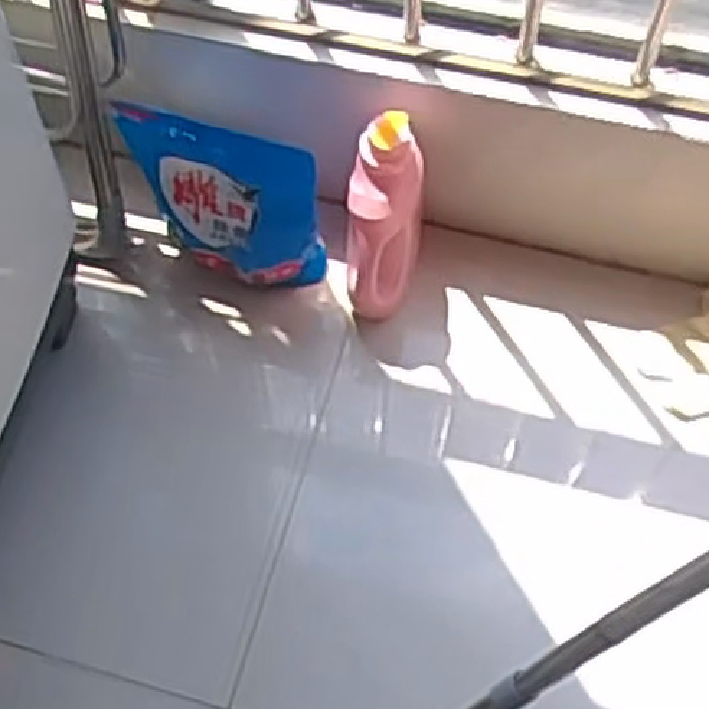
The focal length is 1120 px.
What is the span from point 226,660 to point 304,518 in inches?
7.28

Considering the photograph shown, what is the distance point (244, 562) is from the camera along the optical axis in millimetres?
1265

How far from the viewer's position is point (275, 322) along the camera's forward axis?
1.380 m

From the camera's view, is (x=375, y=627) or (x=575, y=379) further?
(x=575, y=379)

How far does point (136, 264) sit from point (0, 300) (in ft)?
0.572

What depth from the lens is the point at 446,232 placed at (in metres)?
1.412

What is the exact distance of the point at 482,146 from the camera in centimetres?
128.3

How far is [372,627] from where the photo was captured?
4.024 ft

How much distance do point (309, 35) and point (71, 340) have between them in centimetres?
46.4

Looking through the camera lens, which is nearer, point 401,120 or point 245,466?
point 401,120

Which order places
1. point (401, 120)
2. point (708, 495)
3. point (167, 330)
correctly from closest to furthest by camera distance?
1. point (401, 120)
2. point (708, 495)
3. point (167, 330)

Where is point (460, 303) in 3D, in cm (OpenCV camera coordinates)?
(13.1, -6.4, 138.8)

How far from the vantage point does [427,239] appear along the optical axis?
1408 millimetres

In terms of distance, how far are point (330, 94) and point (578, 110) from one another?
27.9cm

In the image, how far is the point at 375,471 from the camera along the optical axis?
1303 millimetres

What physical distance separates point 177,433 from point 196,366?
0.084 meters

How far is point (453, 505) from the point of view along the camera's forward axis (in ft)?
4.226

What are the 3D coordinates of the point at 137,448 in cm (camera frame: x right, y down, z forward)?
(-25.7, 11.2, 132.3)

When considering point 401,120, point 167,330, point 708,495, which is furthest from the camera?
point 167,330

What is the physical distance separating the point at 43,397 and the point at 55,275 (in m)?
0.158

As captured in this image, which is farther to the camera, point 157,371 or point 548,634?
point 157,371

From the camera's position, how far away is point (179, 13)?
4.082 feet

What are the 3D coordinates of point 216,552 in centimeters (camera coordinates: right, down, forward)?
(-15.6, 22.4, 127.0)
